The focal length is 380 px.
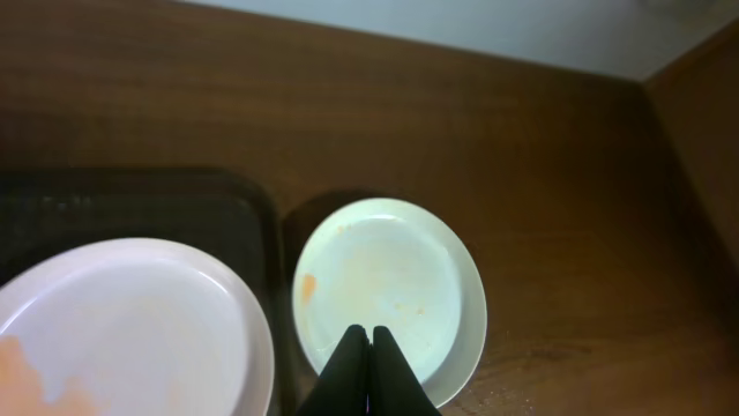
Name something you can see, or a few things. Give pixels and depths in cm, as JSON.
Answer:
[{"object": "tray", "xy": [168, 208], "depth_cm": 30.9}]

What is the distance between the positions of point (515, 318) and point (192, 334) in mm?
310

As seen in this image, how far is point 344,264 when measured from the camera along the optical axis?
340 mm

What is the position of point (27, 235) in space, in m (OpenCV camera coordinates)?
(-0.244, 0.021, 0.267)

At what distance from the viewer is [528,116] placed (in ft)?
1.75

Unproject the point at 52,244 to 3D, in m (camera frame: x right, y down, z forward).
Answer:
(-0.229, 0.028, 0.270)

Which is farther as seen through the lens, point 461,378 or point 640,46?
point 640,46

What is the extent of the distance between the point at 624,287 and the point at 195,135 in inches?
20.77

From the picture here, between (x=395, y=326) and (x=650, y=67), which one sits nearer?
(x=395, y=326)

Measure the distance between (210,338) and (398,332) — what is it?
0.516 feet

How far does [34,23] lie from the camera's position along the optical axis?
33.0 centimetres

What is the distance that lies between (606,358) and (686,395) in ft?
0.40

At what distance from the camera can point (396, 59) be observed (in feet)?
1.57

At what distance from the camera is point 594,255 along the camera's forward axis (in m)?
0.47

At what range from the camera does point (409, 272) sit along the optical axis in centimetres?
36.2

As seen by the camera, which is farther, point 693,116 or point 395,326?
point 693,116

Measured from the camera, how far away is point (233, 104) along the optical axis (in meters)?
0.37

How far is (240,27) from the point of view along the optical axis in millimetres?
410
